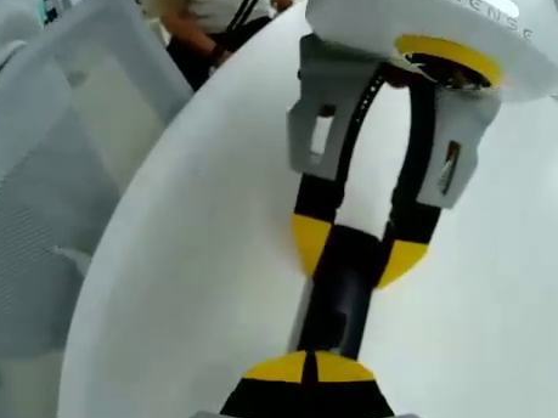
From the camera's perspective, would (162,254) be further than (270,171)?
No

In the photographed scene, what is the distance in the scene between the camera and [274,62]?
0.272 meters

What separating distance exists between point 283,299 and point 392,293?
74 millimetres

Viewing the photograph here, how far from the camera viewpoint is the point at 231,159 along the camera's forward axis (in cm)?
20.6

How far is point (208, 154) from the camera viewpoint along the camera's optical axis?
0.685 feet

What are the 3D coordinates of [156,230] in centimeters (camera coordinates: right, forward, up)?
(-9.4, 18.0, -1.5)

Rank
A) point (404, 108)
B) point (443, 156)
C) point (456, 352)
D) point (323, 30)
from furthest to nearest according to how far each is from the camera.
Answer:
point (404, 108), point (456, 352), point (443, 156), point (323, 30)

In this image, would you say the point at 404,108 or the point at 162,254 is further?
the point at 404,108

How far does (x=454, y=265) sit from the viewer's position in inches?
6.41

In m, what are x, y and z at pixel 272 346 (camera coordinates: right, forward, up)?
(-0.005, 0.144, -0.085)

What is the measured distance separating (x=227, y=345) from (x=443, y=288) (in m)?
0.157

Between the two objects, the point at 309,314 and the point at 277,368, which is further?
the point at 309,314

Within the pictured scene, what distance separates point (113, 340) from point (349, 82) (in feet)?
0.711

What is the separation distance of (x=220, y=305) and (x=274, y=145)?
13.3 centimetres

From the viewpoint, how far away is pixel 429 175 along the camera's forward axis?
4.07 inches

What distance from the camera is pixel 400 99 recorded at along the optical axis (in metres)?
0.246

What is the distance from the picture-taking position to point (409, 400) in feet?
0.398

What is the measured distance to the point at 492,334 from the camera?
135 mm

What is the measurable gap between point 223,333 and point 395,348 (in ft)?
0.374

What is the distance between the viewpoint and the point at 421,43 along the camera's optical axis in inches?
1.60

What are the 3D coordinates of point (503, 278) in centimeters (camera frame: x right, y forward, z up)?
(19.5, 15.4, -5.8)

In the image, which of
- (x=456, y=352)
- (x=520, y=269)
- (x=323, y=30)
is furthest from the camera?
(x=520, y=269)

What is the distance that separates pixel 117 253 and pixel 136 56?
7.32 inches
